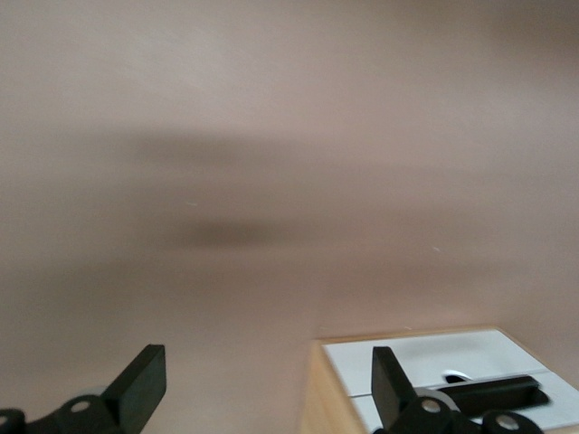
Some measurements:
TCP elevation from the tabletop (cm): 27.7
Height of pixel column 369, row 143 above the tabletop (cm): 0.0
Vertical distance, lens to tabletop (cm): 40.9
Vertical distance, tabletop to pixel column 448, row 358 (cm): 6.9
